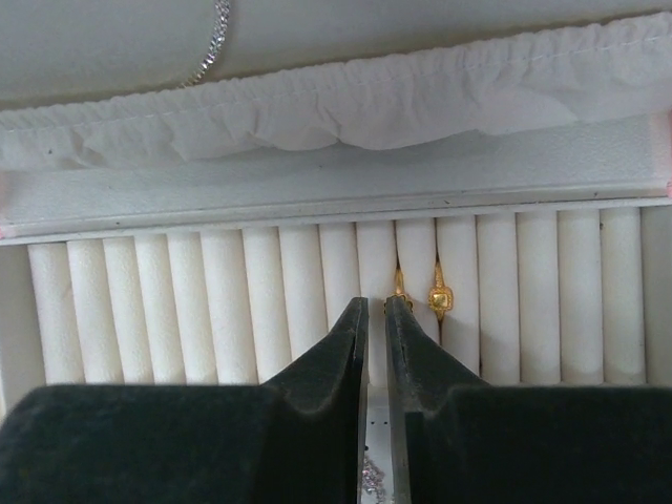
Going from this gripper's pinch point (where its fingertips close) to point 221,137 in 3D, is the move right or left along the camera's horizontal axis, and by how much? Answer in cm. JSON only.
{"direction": "left", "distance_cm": 4.1}

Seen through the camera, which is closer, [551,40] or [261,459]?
[261,459]

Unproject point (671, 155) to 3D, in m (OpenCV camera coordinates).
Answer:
(0.095, -0.027, 0.120)

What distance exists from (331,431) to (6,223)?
0.162 meters

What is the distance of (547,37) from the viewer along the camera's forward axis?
0.084 metres

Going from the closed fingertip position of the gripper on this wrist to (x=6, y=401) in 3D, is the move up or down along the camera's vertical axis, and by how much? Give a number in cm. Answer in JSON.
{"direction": "down", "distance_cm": 3.5}

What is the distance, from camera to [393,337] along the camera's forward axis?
111 millimetres

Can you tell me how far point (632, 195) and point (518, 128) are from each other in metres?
0.042

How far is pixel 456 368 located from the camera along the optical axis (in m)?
0.086

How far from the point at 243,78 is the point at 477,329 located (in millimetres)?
105

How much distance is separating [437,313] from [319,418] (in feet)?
0.364

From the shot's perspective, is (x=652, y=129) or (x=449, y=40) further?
(x=652, y=129)

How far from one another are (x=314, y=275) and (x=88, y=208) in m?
0.079

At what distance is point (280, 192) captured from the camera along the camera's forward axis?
0.147 m

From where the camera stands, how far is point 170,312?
0.173m

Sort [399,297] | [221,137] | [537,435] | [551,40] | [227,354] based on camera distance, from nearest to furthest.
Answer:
[537,435] < [551,40] < [221,137] < [399,297] < [227,354]

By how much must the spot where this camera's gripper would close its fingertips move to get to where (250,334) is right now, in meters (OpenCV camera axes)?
(-0.044, 0.012, 0.019)

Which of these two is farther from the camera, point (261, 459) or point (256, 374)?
point (256, 374)

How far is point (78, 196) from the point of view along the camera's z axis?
6.36 inches

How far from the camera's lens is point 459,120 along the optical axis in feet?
0.362

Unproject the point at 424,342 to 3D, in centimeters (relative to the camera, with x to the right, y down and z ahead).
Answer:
(2.0, 2.0, 10.0)

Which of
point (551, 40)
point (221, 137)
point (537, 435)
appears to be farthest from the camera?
point (221, 137)

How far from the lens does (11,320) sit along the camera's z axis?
0.172 metres

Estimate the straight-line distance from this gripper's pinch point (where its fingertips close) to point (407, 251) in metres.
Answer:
0.021

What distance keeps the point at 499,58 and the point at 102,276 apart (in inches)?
6.14

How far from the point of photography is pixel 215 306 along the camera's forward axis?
0.553 ft

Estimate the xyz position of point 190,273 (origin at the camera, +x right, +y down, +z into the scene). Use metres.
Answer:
(-0.052, 0.008, 0.170)
